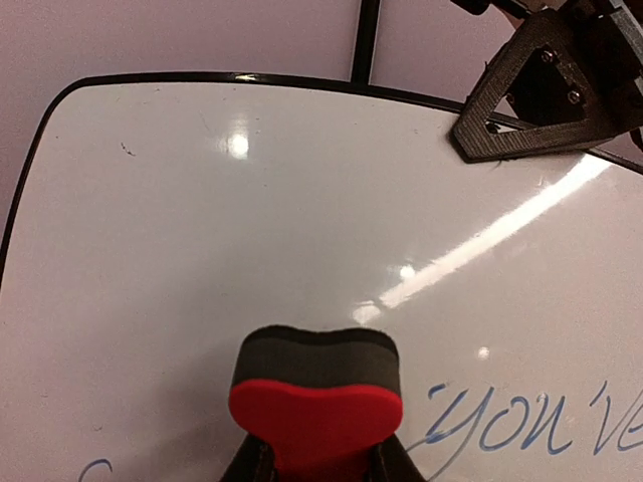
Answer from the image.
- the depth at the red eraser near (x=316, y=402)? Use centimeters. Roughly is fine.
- Around 6 centimeters.
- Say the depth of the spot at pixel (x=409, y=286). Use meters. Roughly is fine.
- Around 0.12 meters.
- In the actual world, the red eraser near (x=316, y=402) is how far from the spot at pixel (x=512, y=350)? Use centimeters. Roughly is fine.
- Around 9 centimeters.
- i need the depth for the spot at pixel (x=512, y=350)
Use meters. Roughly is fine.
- Around 0.11 meters.
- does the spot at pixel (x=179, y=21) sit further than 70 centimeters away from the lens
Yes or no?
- No.
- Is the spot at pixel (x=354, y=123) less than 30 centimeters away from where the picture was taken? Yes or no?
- Yes.
